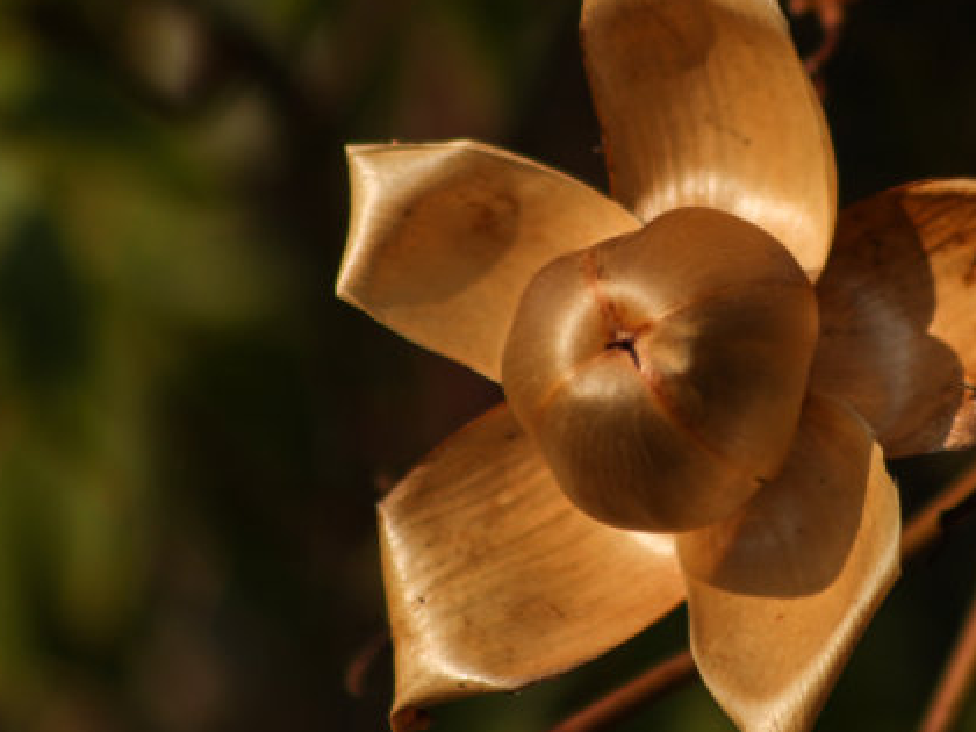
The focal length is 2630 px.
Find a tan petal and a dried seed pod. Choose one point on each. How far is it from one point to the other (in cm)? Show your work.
Tan petal: pixel (707, 94), depth ≈ 12.5 cm
Dried seed pod: pixel (665, 368), depth ≈ 11.6 cm
Difference across the image ≈ 1.3 cm
Depth difference = 12.5 - 11.6 = 0.9 cm
Distance = √(difference across the image² + depth difference²) = √(1.3² + 0.9²) = 1.6 cm
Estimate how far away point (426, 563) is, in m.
0.121
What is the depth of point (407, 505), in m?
0.122
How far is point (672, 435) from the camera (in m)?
0.117
